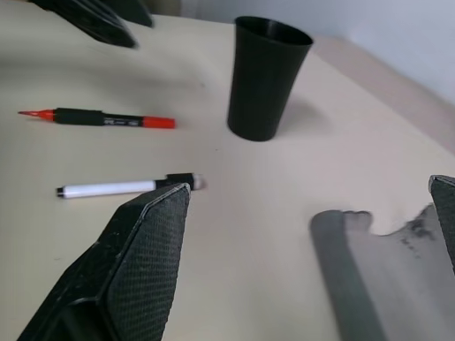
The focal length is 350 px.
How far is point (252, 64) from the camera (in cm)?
31.8
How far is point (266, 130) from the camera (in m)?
0.373
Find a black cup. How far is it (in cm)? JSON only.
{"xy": [258, 89], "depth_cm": 33.4}
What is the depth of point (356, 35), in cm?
84.3
